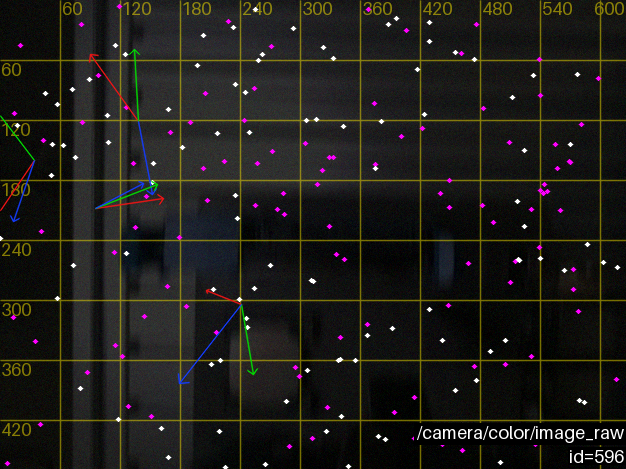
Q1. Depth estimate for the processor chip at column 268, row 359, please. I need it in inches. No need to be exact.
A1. 13 in

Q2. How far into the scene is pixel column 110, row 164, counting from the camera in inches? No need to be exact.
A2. 15 in

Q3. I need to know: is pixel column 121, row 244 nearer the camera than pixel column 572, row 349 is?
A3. yes

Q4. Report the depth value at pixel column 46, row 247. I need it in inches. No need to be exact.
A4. 50 in

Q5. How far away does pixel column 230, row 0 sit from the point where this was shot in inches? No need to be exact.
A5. 14 in

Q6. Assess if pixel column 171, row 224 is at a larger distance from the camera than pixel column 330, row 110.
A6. no

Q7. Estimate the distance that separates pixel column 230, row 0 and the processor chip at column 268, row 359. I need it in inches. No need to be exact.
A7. 9 in

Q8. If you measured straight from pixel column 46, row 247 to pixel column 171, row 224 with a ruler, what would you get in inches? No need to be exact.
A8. 47 in

